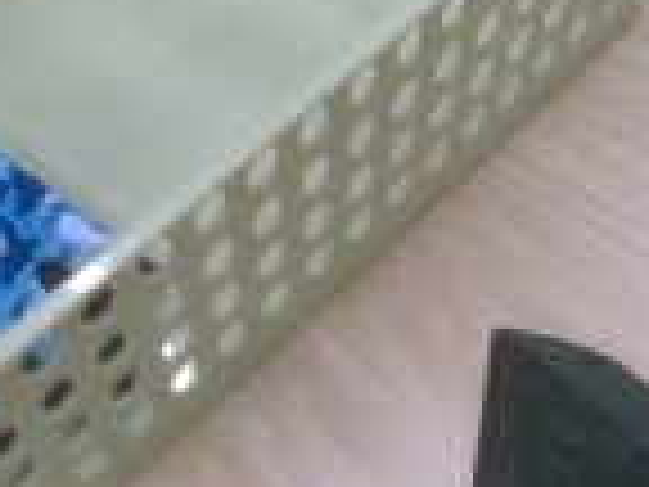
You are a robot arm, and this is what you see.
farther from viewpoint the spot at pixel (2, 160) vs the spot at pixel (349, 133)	The spot at pixel (2, 160)
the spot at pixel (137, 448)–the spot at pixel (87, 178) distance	103 millimetres
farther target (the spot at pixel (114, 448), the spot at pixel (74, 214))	The spot at pixel (74, 214)
